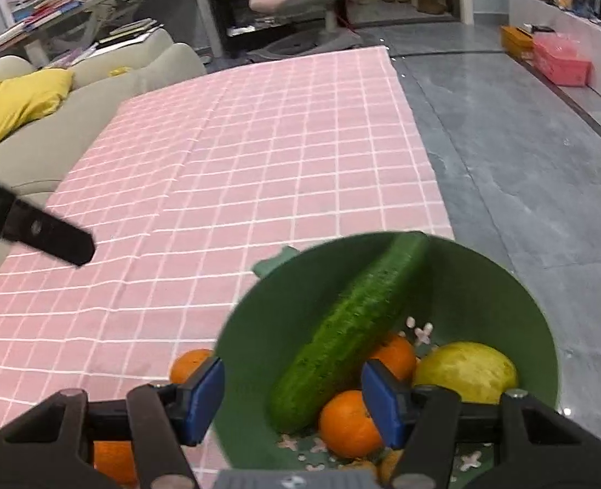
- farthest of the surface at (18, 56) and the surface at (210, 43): the surface at (210, 43)
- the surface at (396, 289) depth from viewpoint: 246 mm
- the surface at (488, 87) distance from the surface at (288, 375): 1736 mm
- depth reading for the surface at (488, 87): 1565 mm
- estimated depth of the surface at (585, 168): 1061 mm
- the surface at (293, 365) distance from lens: 252 mm
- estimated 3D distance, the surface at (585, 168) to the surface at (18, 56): 2397 mm
